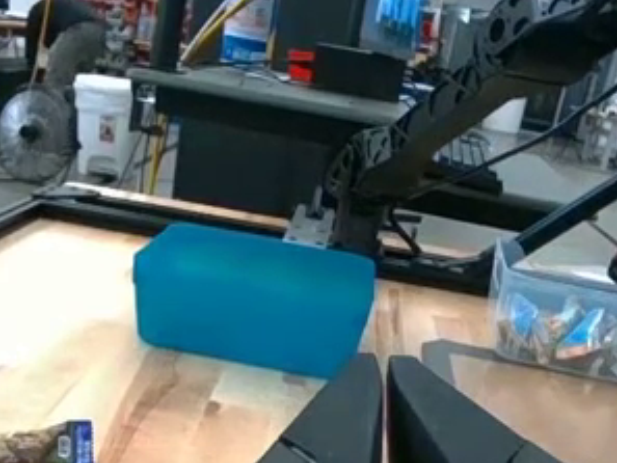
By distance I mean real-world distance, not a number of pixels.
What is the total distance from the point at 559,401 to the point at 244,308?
287 mm

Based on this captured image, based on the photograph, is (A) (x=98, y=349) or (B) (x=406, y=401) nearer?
(B) (x=406, y=401)

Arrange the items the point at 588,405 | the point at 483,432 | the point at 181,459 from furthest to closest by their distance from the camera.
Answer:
the point at 588,405, the point at 181,459, the point at 483,432

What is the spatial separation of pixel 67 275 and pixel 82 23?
3315 millimetres

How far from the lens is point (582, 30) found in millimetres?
463

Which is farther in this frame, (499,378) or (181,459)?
(499,378)

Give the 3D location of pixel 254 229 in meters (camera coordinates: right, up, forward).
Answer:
(-0.072, 0.002, 0.912)

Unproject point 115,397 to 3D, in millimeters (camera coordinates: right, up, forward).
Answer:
(-134, -115, 462)

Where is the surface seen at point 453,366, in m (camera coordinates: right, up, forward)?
(0.133, -0.123, 0.607)

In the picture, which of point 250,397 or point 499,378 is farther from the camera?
point 499,378

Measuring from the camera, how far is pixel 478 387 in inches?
22.68

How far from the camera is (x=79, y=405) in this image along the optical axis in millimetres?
447

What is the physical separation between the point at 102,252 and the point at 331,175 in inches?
10.76

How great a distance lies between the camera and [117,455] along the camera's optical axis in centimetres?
40.4

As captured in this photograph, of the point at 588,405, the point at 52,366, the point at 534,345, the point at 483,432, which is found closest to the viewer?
the point at 483,432

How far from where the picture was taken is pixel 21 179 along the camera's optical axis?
356.6 centimetres

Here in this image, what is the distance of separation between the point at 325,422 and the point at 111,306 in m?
0.56

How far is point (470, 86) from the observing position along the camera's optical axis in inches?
21.67

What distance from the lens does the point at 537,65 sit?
0.50 metres

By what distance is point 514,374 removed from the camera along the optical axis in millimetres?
612

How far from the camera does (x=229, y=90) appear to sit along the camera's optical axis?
0.98m

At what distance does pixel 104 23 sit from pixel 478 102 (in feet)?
11.57

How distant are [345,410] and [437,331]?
0.63 m
